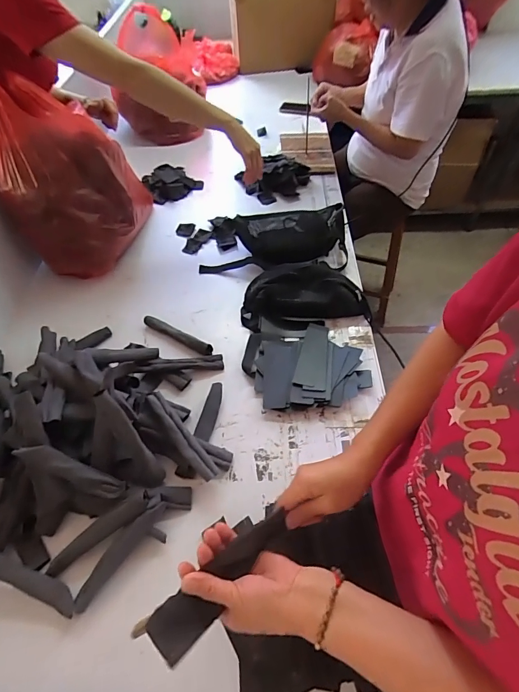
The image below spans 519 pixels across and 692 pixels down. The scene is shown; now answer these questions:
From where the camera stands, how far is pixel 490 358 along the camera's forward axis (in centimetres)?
30.5

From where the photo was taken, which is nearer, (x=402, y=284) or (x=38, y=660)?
(x=38, y=660)

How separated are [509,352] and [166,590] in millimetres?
589

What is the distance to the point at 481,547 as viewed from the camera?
0.864 ft

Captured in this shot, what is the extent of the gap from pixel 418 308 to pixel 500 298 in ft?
6.623

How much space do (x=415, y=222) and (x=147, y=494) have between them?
203.5cm

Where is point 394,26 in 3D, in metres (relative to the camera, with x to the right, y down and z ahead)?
(0.366, -0.869, 1.029)

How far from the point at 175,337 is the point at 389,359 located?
1.067m

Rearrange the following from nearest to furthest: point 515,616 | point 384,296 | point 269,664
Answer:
1. point 515,616
2. point 269,664
3. point 384,296

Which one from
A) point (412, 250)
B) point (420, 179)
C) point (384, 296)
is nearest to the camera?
point (420, 179)

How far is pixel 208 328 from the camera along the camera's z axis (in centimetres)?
89.5

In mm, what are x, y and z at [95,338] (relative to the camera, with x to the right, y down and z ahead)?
(-381, -18, 879)

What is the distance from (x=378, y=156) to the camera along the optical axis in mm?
1194

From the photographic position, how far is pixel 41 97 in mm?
873

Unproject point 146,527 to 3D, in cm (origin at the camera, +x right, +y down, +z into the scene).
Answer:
(-18.4, 29.3, 61.2)

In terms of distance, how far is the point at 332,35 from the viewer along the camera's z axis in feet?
5.445

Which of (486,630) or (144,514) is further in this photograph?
(144,514)

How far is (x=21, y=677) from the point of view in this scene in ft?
1.728

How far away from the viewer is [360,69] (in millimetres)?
1552

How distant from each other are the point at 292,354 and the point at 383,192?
2.591ft

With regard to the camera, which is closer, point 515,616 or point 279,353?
point 515,616

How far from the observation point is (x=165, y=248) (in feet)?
3.570

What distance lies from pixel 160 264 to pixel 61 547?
691mm
